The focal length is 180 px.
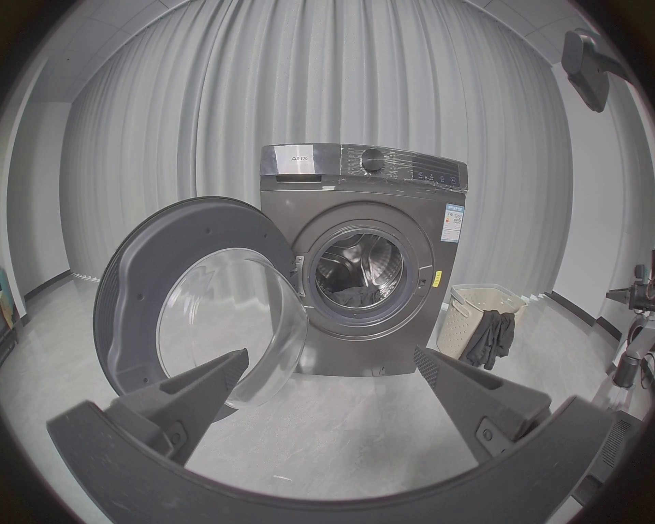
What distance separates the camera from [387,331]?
58.8 centimetres

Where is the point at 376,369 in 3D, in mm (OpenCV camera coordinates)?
(206, 454, 654)

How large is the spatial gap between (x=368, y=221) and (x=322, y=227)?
130 mm

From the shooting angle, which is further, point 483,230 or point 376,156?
point 483,230

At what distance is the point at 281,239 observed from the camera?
1.345 feet

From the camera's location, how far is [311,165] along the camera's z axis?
0.422 m

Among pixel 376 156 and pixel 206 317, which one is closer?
pixel 206 317

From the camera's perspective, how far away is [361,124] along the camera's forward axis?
2.642 feet

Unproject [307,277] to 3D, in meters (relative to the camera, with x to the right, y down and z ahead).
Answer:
(-0.060, 0.049, 0.538)

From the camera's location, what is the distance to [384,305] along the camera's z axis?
60.3cm

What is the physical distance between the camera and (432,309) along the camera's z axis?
1.809 feet

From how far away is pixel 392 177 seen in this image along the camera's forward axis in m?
0.418

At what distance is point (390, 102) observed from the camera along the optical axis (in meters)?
0.761

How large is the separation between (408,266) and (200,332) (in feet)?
1.769

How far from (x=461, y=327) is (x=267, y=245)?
2.786 feet

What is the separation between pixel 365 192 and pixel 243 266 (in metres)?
0.345

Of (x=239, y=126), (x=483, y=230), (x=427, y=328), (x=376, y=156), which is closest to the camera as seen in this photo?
(x=376, y=156)

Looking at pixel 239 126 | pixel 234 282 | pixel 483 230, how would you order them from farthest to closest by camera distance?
pixel 483 230 → pixel 239 126 → pixel 234 282

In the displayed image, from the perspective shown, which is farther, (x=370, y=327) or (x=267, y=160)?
(x=370, y=327)

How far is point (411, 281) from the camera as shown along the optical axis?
1.731ft

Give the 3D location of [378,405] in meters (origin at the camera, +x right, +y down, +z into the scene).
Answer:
(0.199, 0.558, 0.553)

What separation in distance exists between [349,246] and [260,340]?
0.555 metres

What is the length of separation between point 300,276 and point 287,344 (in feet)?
0.683
